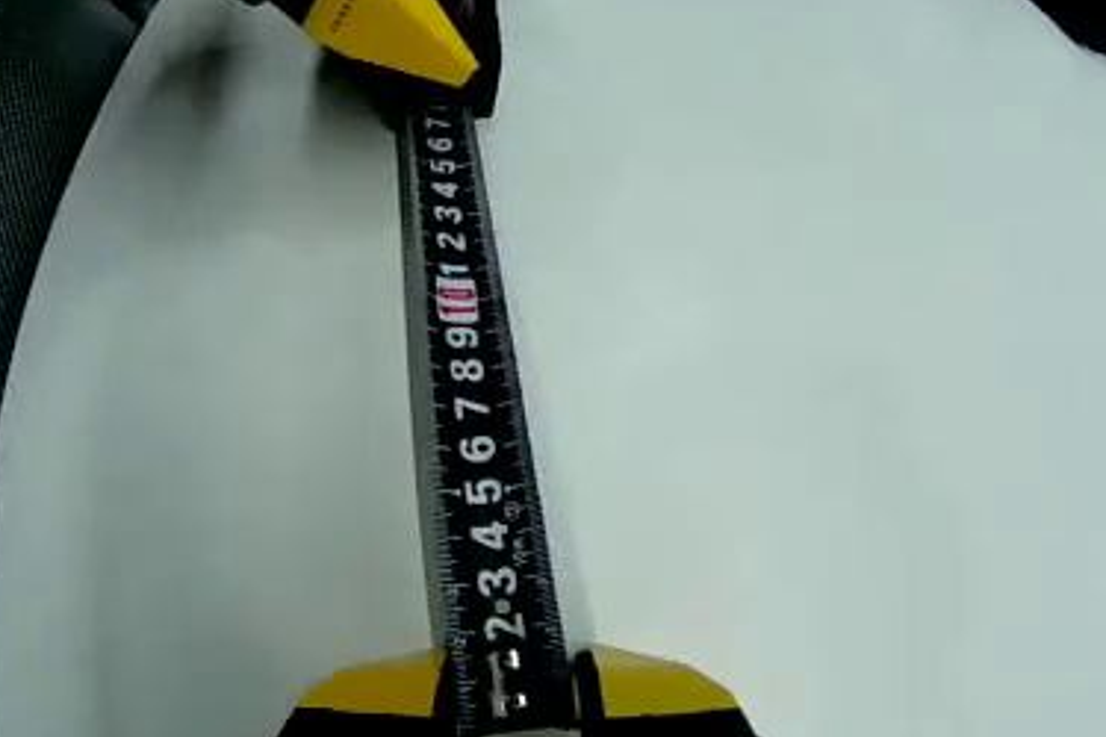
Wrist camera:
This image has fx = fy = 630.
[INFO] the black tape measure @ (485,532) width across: 2.4 cm.
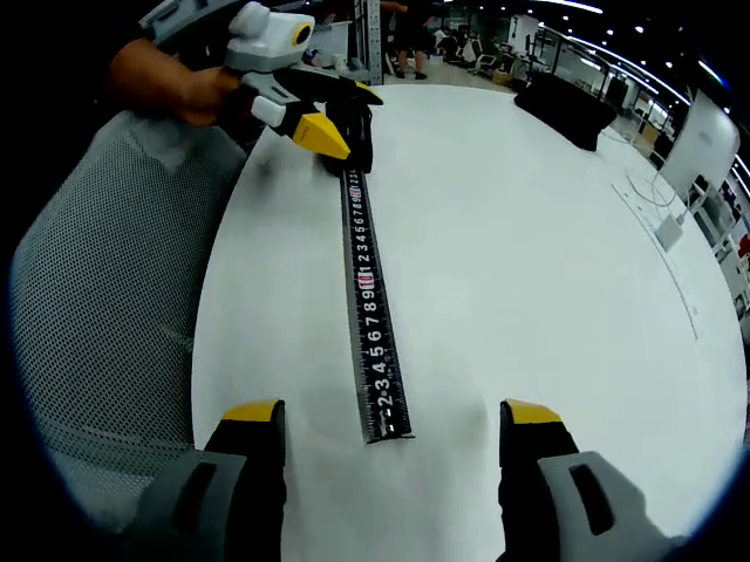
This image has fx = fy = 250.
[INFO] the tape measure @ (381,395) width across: 2.4 cm.
